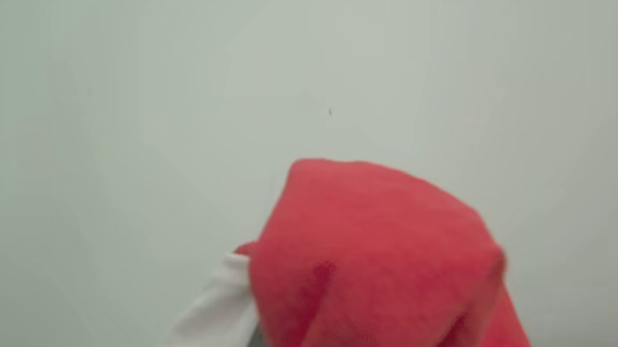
Query: Say the depth of the point at (127, 147).
(A) 175 millimeters (B) 345 millimeters (C) 679 millimeters
Result: (C) 679 millimeters
Query: How far from the camera would you say the point at (108, 169) is?
(A) 169 millimeters (B) 685 millimeters (C) 340 millimeters
Result: (B) 685 millimeters
Query: The point at (115, 202) — depth?
(A) 692 millimeters (B) 1368 millimeters (C) 350 millimeters (D) 177 millimeters
Result: (A) 692 millimeters
